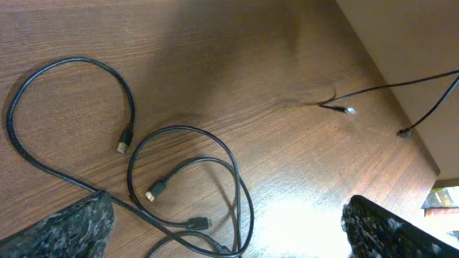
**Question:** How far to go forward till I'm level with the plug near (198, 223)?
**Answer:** 18.6 cm.

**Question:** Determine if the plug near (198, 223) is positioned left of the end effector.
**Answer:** Yes.

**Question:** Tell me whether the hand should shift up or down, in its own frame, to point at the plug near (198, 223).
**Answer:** Down.

